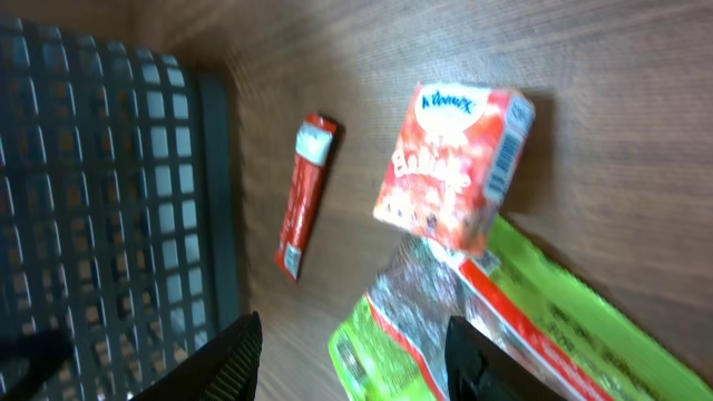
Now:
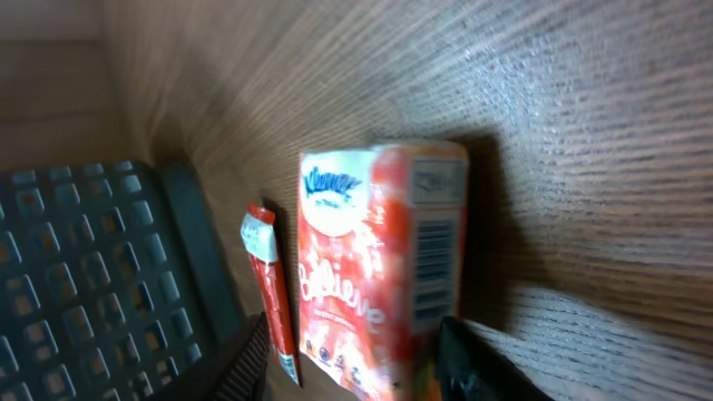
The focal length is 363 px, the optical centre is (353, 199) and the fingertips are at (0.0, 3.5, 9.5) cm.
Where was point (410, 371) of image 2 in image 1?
[477, 218]
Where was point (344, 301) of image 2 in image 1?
[433, 176]
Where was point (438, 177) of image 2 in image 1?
[522, 112]
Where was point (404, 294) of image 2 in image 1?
[487, 171]
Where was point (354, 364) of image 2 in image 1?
[431, 215]
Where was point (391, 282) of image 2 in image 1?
[483, 162]
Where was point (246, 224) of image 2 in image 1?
[304, 130]
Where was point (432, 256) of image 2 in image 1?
[505, 157]
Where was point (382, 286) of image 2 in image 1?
[475, 164]
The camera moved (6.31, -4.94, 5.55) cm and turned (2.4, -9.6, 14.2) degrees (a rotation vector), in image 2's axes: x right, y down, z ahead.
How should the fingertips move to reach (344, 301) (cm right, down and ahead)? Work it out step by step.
Same point in image 1: (433, 176)
Lens distortion: small
Without the rotation = (433, 176) rotated by (-2.4, 9.6, -14.2) degrees = (492, 163)
Parallax in x = 492 - 344 = 148 px
Pixels from centre = 492 - 353 = 139 px
Depth = (focal length * move right - pixels from centre * move ahead) / parallax = (363 * 6.31 - 139 * 5.55) / 148 = (2290.53 - 771.45) / 148 = 1519.08 / 148 = 10.3 cm
Right of the camera = (x - centre x) * depth / focal length = (344 - 353) * 10.3 / 363 = -0.3 cm
Down from the camera = (y - centre y) * depth / focal length = (301 - 199) * 10.3 / 363 = 2.9 cm
From the fingertips = (right, down, depth) - fingertips = (-0.3, 2.9, 10.3) - (0.0, 3.5, 9.5) = (-0.3, -0.6, 0.8) cm
Between the fingers? maybe
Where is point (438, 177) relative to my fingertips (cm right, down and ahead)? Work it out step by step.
Same point in image 1: (522, 112)
Lens distortion: small
Without the rotation = (522, 112) rotated by (-2.4, 9.6, -14.2) degrees = (572, 71)
Parallax in x = 572 - 438 = 134 px
Pixels from centre = 572 - 353 = 219 px
Depth = (focal length * move right - pixels from centre * move ahead) / parallax = (363 * 6.31 - 219 * 5.55) / 134 = (2290.53 - 1215.45) / 134 = 1075.08 / 134 = 8.0 cm
Right of the camera = (x - centre x) * depth / focal length = (438 - 353) * 8.0 / 363 = 1.9 cm
Down from the camera = (y - centre y) * depth / focal length = (177 - 199) * 8.0 / 363 = -0.5 cm
From the fingertips = (right, down, depth) - fingertips = (1.9, -0.5, 8.0) - (0.0, 3.5, 9.5) = (1.9, -4.0, -1.5) cm
Between the fingers? no
